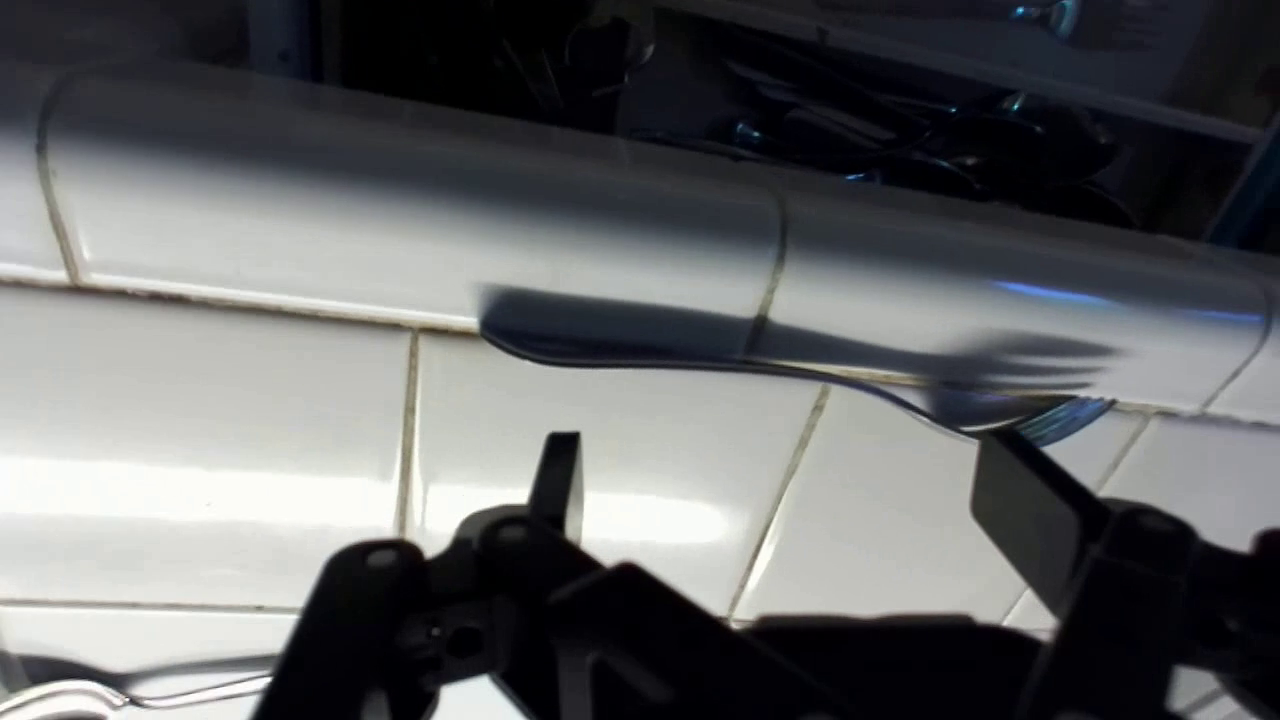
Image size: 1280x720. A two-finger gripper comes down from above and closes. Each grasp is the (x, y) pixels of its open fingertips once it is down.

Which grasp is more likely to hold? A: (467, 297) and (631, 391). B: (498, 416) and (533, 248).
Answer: B

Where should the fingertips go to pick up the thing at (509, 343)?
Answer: [[545, 408], [584, 284]]

